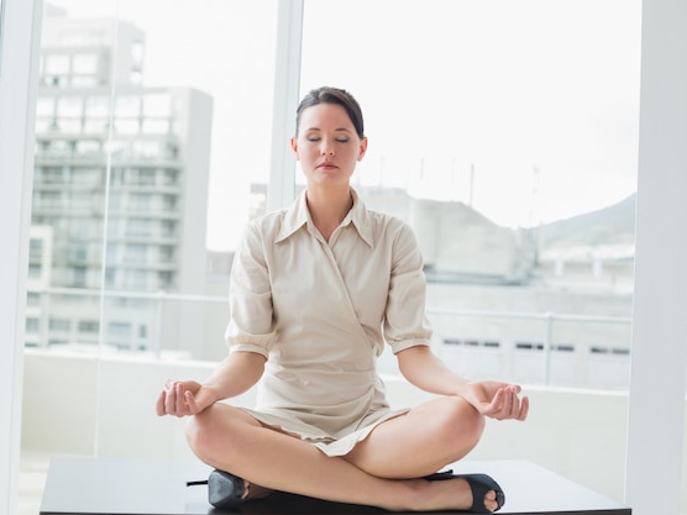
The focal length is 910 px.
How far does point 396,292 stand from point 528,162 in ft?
2.79

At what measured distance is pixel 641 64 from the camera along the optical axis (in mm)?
2725

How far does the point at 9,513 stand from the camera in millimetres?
2791

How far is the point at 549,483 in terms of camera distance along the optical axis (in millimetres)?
2243

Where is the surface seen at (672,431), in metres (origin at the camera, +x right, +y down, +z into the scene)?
(0.98, 0.52, 2.69)

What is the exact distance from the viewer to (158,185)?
3091 millimetres

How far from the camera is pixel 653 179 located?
271cm

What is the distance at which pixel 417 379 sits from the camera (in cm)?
221

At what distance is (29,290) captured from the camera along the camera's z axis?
9.75 feet

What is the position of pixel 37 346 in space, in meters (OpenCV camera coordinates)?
(-1.01, 0.29, 3.00)

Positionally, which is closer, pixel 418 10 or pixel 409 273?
pixel 409 273

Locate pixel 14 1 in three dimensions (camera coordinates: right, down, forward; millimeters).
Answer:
(-996, -774, 2751)

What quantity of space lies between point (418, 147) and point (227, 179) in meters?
0.66

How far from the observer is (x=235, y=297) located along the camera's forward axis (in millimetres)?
2298

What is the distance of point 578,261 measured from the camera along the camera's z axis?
285 cm

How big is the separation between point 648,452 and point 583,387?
0.91 ft

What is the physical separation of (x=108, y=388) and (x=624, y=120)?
1.90 metres

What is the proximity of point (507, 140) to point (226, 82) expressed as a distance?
966 mm

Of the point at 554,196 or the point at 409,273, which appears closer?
the point at 409,273

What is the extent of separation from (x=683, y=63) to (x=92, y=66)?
189 cm

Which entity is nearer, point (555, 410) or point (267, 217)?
point (267, 217)
